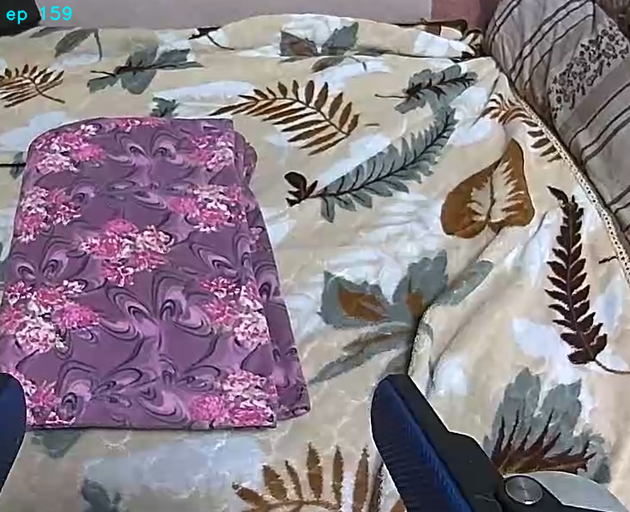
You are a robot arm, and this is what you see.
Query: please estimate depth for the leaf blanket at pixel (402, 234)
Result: 19.2 inches
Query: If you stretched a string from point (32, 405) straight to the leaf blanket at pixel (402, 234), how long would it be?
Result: 13.6 inches
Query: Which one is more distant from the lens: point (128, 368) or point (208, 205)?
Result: point (208, 205)
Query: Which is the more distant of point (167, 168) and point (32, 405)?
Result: point (167, 168)
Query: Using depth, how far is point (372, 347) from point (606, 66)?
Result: 18.5 inches
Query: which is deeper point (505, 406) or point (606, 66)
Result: point (606, 66)
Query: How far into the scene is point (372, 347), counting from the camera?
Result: 15.6 inches
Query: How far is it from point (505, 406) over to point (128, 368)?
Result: 10.6 inches
